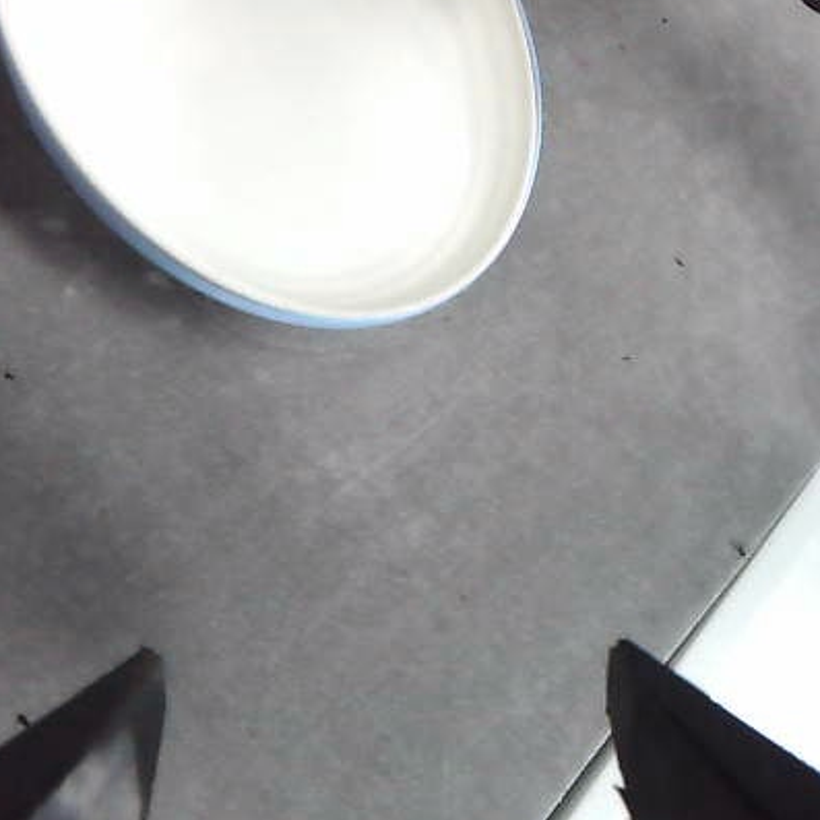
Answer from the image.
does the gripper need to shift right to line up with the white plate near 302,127 No.
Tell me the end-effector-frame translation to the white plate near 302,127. Left by 3.5 cm, then up by 6.0 cm, then forward by 28.9 cm.
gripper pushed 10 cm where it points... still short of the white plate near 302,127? Yes.
